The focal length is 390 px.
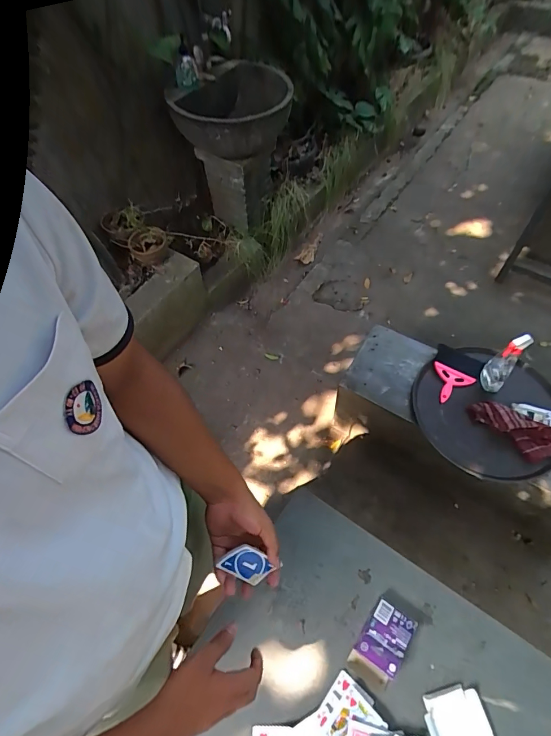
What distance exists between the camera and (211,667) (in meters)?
0.463

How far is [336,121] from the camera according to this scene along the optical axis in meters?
1.987

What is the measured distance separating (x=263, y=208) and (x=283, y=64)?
0.566 meters

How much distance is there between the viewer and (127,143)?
1482 mm

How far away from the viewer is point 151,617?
37.3 cm

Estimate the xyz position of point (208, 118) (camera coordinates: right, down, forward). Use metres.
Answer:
(-0.235, -0.868, 1.351)

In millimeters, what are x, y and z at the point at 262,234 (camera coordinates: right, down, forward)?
(-63, -628, 1828)

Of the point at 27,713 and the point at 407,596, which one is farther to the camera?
the point at 407,596

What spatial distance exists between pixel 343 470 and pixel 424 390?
1.420 ft

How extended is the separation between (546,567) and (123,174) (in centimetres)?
209.3

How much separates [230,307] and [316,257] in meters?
0.574

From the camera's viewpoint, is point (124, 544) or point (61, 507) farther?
point (124, 544)

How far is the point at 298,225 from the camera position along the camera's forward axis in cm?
200.0

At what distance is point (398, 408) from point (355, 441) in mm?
332

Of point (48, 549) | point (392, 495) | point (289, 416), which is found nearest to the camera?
point (48, 549)

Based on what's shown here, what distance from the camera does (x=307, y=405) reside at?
1.623 metres

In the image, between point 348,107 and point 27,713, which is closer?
point 27,713

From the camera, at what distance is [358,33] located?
155.8 centimetres

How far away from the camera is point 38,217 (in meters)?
0.242

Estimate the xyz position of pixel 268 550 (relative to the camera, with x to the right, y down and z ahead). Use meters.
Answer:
(-0.010, 0.253, 0.537)

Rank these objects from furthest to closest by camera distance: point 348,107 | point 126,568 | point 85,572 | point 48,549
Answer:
point 348,107 > point 126,568 > point 85,572 > point 48,549

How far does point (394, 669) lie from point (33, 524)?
627mm

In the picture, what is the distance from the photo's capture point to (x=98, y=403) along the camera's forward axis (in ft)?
0.911
